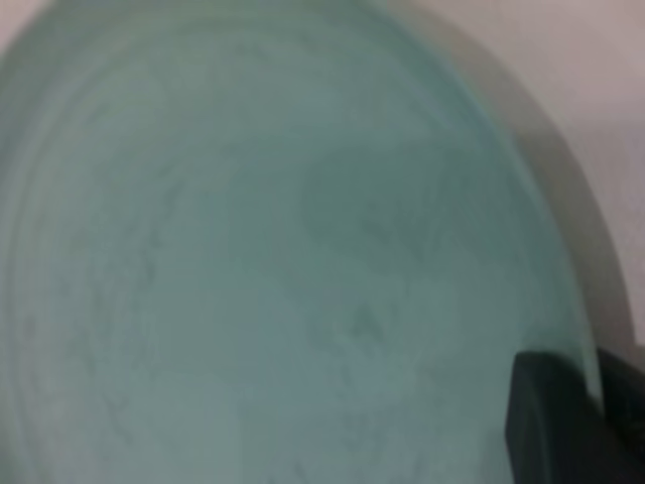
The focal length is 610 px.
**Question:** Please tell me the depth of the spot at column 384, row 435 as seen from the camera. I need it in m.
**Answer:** About 0.142 meters

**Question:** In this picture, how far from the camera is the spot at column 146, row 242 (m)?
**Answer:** About 0.176 meters

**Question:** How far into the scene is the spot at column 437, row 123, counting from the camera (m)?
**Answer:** About 0.133 meters

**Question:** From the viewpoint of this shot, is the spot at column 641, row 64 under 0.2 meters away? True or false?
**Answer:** True

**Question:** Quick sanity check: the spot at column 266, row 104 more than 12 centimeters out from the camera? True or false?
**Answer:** True

